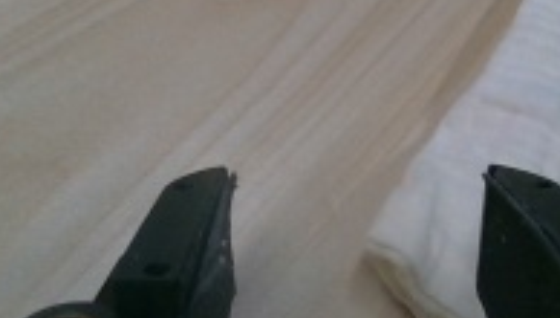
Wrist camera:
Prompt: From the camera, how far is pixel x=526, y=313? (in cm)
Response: 8.1 cm from the camera.

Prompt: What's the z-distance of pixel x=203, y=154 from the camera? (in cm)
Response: Roughly 14.4 cm.

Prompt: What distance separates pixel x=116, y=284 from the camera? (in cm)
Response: Depth: 7.3 cm.

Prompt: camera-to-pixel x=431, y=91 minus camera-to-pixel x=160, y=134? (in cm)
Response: About 2.2 cm further away.

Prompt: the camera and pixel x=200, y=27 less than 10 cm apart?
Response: No

